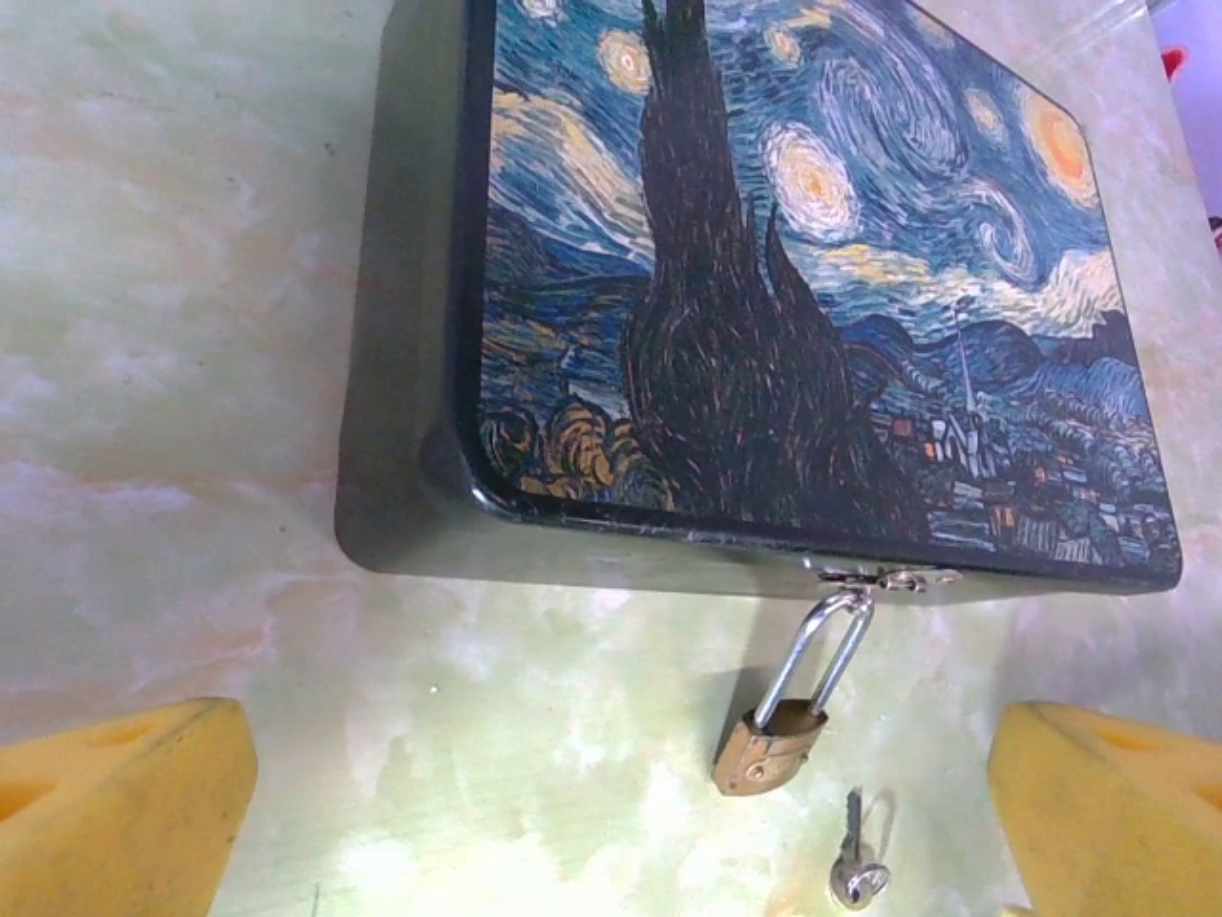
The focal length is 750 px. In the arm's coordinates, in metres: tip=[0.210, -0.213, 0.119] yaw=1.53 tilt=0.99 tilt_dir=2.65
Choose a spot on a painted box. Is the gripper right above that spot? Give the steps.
Painted box: pixel (764, 287)
Spot straight below the gripper: (376, 703)
Gap right in the image ≈ 0.048 m
Gap up in the image ≈ 0.085 m
Image right, in the arm's axes = (cos(yaw), sin(yaw)) = (cos(1.53), sin(1.53)) = (0.041, 0.999)
Image up, in the arm's axes = (-sin(yaw), cos(yaw)) = (-0.999, 0.041)
Move = gap right · image right + gap up · image up = 0.048 · (0.041, 0.999) + 0.085 · (-0.999, 0.041) = (-0.083, 0.051) m
Goal = tip + move = (0.210, -0.213) + (-0.083, 0.051) = (0.127, -0.162) m
Distance to move = √((-0.083)² + 0.051²) = 0.097 m
Lined up (within 0.02 m)? 0.097 ≥ 0.02, so no
